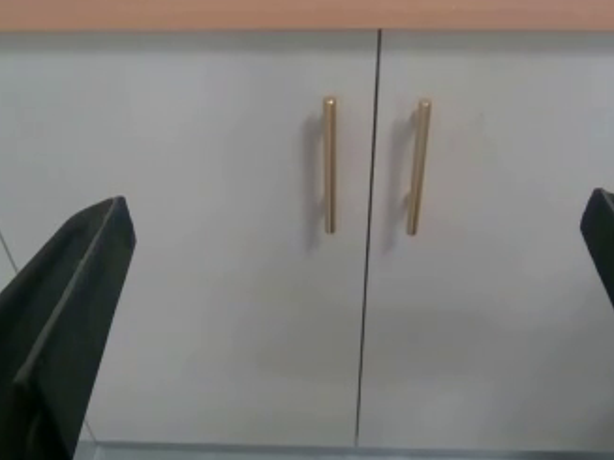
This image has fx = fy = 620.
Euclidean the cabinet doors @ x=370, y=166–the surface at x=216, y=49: 18.0 centimetres
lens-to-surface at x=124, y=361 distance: 80.6 centimetres
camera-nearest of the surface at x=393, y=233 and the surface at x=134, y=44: the surface at x=134, y=44
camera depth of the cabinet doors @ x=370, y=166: 58.8 centimetres
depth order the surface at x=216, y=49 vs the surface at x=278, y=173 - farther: the surface at x=278, y=173
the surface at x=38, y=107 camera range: 55.9 centimetres
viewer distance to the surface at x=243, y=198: 61.9 centimetres
